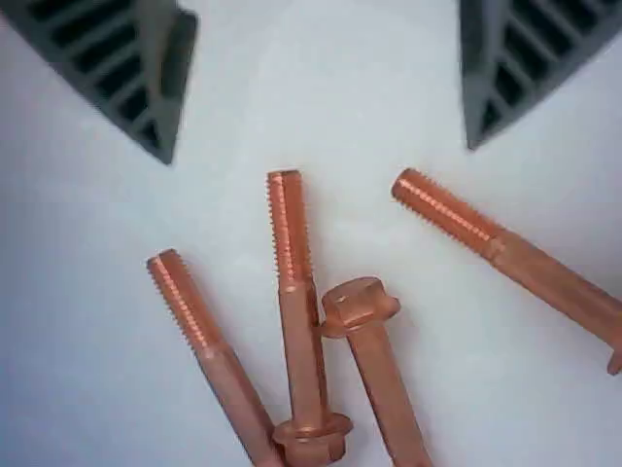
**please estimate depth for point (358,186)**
about 4.4 cm

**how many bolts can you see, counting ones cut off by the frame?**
There are four bolts in view.

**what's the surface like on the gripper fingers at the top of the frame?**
They have a row of slanted ribs with dark gaps between them.

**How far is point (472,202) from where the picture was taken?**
about 4.6 cm

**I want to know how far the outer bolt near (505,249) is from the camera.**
about 4.3 cm

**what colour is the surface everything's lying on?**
It's a pale white with a bluish tint.

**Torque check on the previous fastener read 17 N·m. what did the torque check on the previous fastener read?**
17 N·m

